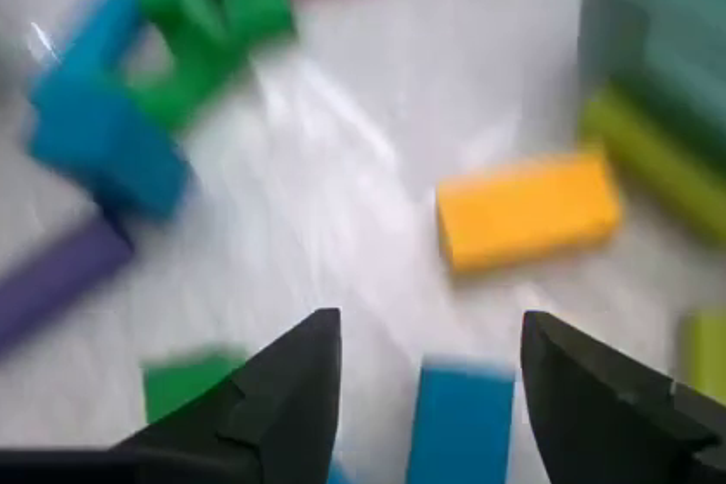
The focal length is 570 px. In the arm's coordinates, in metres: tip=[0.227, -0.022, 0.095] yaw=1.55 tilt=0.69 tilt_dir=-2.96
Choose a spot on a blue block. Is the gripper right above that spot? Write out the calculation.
Blue block: at (455, 443)
Where the gripper would land: (452, 368)
Offset right in the image ~ 0.000 m
Offset up in the image ~ -0.022 m
Image right, in the arm's axes = (cos(yaw), sin(yaw)) = (cos(1.55), sin(1.55)) = (0.021, 1.000)
Image up, in the arm's axes = (-sin(yaw), cos(yaw)) = (-1.000, 0.021)
Move = offset right * image right + offset up * image up = 0.000 * (0.021, 1.000) + (-0.022) * (-1.000, 0.021) = (0.022, 0.000) m
New position = tip + move = (0.227, -0.022) + (0.022, 0.000) = (0.249, -0.022) m
Length of the move = sqrt(0.022**2 + 0.000**2) = 0.022 m
Lined up (within 0.02 m)? 0.022 >= 0.02, so no
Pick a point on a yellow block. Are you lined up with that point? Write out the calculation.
Yellow block: at (533, 210)
Where the gripper would land: (452, 368)
Offset right in the image ~ 0.030 m
Offset up in the image ~ 0.054 m
Image right, in the arm's axes = (cos(yaw), sin(yaw)) = (cos(1.55), sin(1.55)) = (0.021, 1.000)
Image up, in the arm's axes = (-sin(yaw), cos(yaw)) = (-1.000, 0.021)
Move = offset right * image right + offset up * image up = 0.030 * (0.021, 1.000) + 0.054 * (-1.000, 0.021) = (-0.053, 0.031) m
New position = tip + move = (0.227, -0.022) + (-0.053, 0.031) = (0.174, 0.009) m
Length of the move = sqrt((-0.053)**2 + 0.031**2) = 0.061 m
Lined up (within 0.02 m)? 0.061 >= 0.02, so no
